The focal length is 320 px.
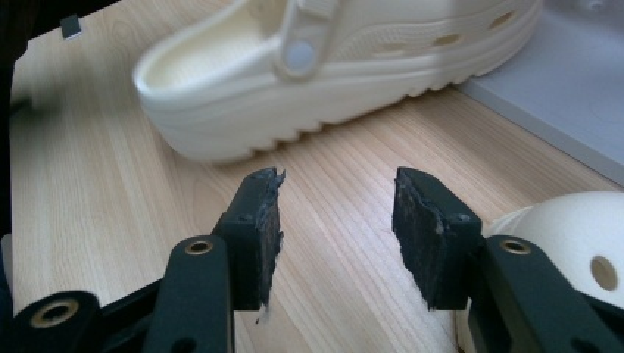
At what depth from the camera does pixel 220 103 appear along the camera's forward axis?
0.600ft

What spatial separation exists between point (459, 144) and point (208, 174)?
0.168 metres

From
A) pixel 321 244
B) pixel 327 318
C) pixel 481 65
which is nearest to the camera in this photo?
pixel 327 318

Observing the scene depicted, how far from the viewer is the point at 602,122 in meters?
0.185

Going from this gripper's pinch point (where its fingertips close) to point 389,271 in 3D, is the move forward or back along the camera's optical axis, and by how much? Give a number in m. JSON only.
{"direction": "forward", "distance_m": 0.055}

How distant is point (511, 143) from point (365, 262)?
11.9 centimetres

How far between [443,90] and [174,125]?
0.185m

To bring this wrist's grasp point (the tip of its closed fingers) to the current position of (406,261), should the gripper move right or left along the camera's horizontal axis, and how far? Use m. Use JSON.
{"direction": "right", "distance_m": 0.021}

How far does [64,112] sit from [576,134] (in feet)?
1.290

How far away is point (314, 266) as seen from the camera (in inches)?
6.87

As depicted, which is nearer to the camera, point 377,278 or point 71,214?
point 377,278

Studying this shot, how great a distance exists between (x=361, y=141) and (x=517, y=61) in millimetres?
126

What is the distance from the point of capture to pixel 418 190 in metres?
0.089

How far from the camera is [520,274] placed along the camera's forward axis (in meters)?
0.062

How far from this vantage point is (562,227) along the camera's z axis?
0.348ft

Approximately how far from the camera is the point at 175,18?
1.137 ft

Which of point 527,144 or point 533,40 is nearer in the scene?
point 527,144

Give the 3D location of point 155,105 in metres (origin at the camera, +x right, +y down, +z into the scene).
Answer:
(-0.089, -0.042, 0.183)

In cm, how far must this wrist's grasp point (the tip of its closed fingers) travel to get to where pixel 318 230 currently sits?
7.7

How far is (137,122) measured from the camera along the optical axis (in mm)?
263

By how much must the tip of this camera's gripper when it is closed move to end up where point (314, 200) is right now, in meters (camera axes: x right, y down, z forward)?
(-0.007, 0.006, 0.085)

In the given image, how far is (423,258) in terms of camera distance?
0.281 feet

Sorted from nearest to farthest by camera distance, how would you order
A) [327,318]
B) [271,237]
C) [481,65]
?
1. [271,237]
2. [327,318]
3. [481,65]

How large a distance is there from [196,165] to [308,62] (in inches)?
4.26

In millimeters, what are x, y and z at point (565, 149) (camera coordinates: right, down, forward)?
(151, -17, 187)

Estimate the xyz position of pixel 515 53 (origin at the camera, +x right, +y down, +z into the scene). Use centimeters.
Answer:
(14.7, -8.9, 22.8)

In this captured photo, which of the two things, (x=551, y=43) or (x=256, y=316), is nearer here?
(x=256, y=316)
